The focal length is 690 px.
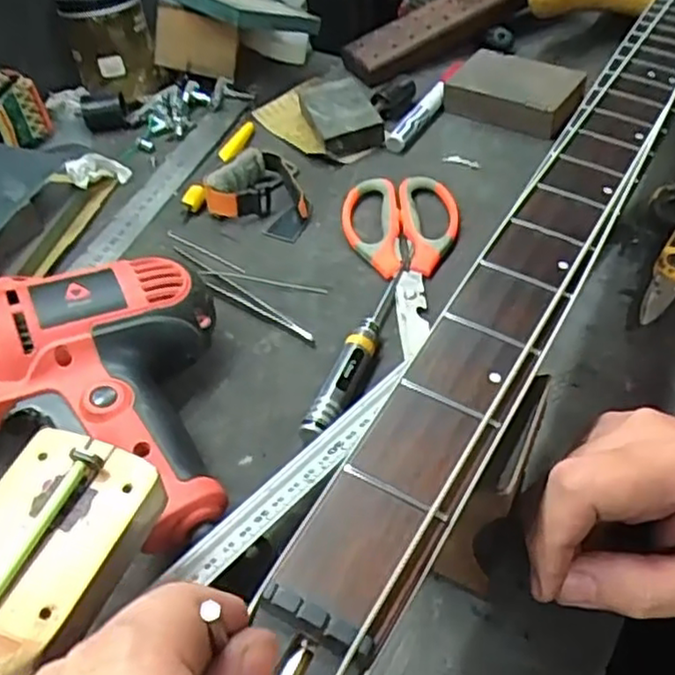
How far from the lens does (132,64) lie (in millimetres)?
647

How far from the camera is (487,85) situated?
1.884 ft

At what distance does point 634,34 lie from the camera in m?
0.49

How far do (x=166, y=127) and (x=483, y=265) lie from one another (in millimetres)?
400

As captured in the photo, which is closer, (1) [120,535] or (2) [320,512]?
(2) [320,512]

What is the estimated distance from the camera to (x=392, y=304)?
443 mm

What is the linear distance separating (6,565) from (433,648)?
0.18 meters

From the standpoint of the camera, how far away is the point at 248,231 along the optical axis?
511 millimetres

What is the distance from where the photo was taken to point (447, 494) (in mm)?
235

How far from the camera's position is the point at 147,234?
0.52 m

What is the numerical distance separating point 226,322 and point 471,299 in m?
0.19

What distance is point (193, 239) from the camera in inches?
19.97

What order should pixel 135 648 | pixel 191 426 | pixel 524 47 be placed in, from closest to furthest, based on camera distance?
pixel 135 648 → pixel 191 426 → pixel 524 47

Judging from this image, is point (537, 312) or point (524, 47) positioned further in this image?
point (524, 47)

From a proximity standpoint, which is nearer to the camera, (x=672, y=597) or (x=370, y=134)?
(x=672, y=597)

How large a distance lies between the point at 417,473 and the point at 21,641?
0.14 m

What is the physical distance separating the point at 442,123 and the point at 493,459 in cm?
40.2

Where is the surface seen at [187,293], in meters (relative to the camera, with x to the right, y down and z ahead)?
(-0.085, -0.025, 0.395)

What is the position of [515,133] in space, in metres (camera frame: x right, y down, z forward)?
(0.147, -0.168, 0.573)

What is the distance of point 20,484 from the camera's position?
0.891 ft

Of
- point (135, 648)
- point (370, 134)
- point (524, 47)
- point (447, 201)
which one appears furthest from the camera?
point (524, 47)

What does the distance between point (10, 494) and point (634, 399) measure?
0.32 metres

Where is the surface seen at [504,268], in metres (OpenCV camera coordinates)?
(0.076, -0.031, 0.313)
